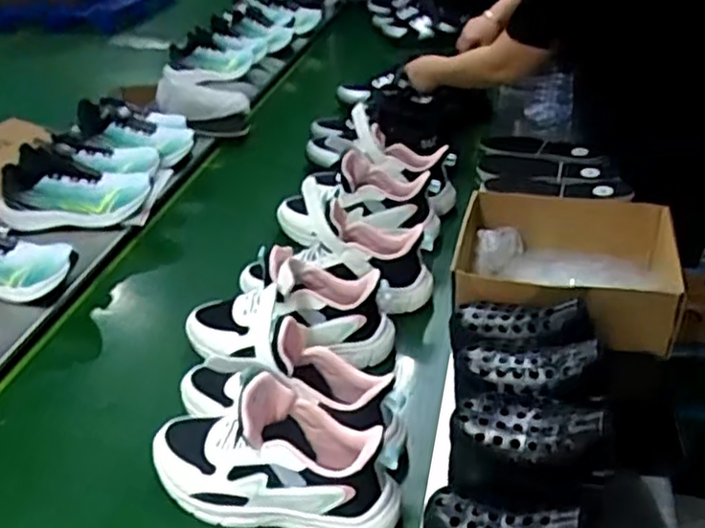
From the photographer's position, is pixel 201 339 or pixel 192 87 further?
pixel 192 87

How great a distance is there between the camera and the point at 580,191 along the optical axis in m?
1.017

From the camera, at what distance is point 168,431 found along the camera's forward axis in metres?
0.761

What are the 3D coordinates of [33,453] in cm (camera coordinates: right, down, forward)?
(-38.4, 22.8, 84.2)

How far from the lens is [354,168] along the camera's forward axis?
109.6cm

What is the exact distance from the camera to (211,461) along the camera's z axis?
0.713m

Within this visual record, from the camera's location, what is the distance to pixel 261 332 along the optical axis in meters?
0.870

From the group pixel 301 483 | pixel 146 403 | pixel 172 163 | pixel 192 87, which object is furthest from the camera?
pixel 192 87

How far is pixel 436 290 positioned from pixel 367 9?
50.55 inches

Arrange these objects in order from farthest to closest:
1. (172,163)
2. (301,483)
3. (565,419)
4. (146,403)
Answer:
(172,163) → (146,403) → (301,483) → (565,419)

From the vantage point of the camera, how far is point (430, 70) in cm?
133.4

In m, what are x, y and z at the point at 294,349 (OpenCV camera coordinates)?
(-0.063, 0.094, 0.768)

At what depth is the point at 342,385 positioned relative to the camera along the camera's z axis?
2.587 feet

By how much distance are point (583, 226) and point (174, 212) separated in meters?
0.724

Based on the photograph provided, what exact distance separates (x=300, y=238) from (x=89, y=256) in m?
0.378

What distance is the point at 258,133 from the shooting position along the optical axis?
4.975 feet

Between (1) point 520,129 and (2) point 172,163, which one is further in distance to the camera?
(1) point 520,129

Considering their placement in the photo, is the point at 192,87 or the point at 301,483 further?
the point at 192,87

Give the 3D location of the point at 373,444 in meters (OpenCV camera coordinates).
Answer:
(0.019, 0.167, 0.651)

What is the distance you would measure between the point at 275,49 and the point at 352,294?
111.4cm

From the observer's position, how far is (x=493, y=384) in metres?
0.690

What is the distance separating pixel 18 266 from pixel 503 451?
28.44 inches

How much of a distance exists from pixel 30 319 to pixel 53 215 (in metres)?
0.213
